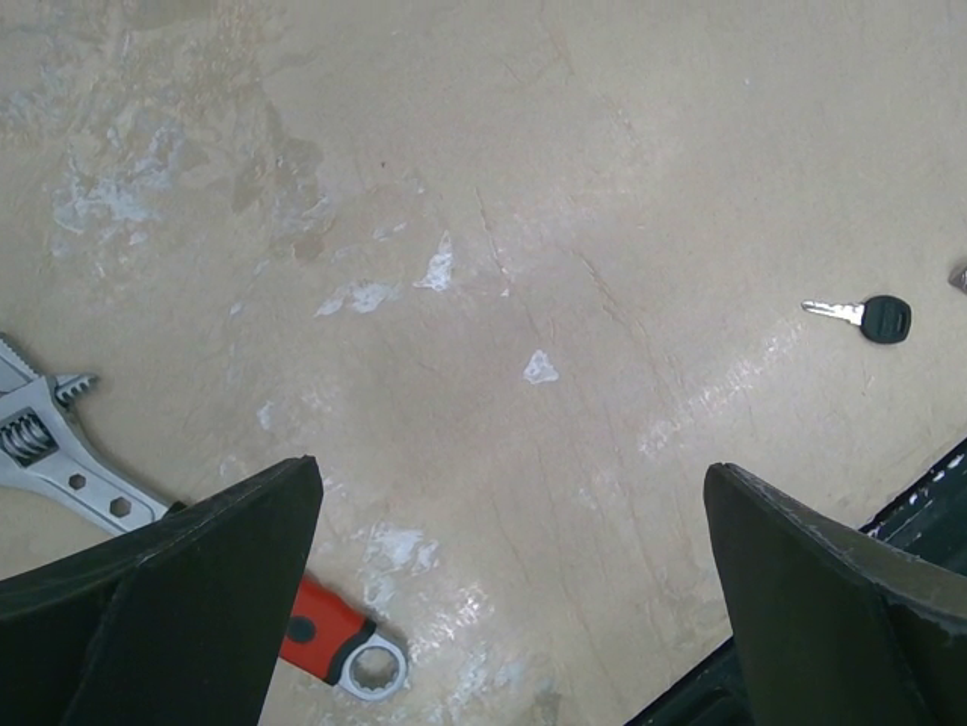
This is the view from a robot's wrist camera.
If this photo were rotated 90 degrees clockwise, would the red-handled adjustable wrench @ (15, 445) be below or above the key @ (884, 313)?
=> Above
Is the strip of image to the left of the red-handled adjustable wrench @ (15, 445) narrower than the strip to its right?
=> Yes
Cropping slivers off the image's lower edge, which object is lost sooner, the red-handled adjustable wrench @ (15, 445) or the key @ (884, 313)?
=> The red-handled adjustable wrench
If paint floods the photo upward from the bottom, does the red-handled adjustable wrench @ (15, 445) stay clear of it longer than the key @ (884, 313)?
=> No
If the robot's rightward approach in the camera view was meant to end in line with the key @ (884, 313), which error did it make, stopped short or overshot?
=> Stopped short
